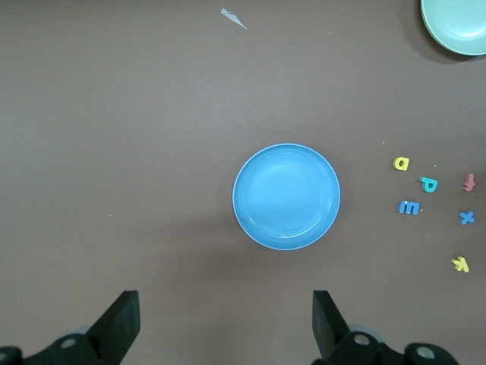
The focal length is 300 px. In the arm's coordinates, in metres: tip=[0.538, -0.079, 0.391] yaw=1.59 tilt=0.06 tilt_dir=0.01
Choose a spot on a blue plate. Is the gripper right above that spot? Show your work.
Blue plate: pixel (285, 190)
Where the gripper would land: (239, 188)
Gap right in the image ≈ 0.085 m
Gap up in the image ≈ -0.007 m
Image right, in the arm's axes = (cos(yaw), sin(yaw)) = (cos(1.59), sin(1.59)) = (-0.019, 1.000)
Image up, in the arm's axes = (-sin(yaw), cos(yaw)) = (-1.000, -0.019)
Move = gap right × image right + gap up × image up = 0.085 × (-0.019, 1.000) + (-0.007) × (-1.000, -0.019) = (0.005, 0.085) m
New position = tip + move = (0.538, -0.079) + (0.005, 0.085) = (0.543, 0.006) m
Length of the move = √(0.005² + 0.085²) = 0.085 m
Lined up (within 0.02 m)? 0.085 ≥ 0.02, so no
